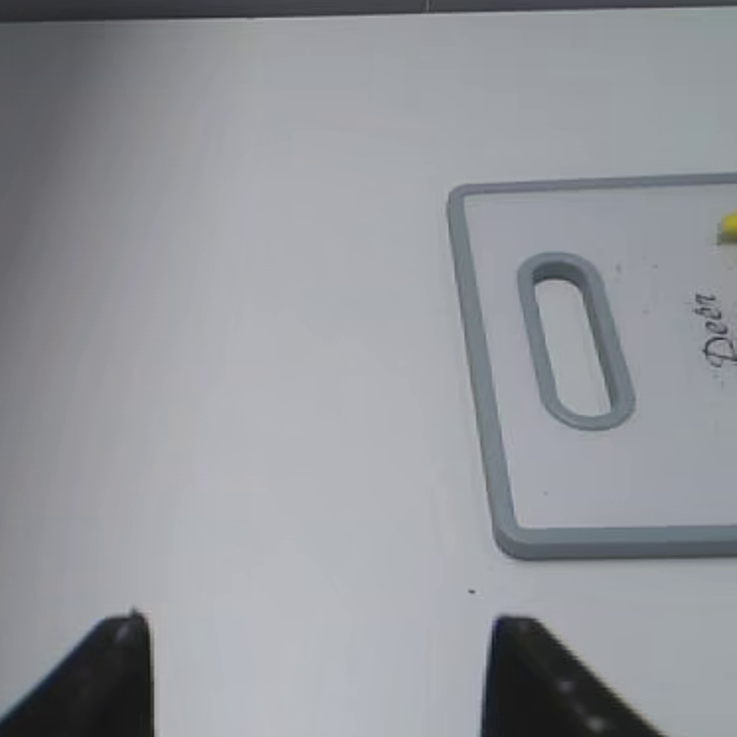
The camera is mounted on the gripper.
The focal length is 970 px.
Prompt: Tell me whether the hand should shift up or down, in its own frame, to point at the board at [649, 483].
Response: down

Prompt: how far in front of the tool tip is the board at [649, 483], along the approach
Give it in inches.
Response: 10.4

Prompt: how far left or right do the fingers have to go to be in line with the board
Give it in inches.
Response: right: 5.5

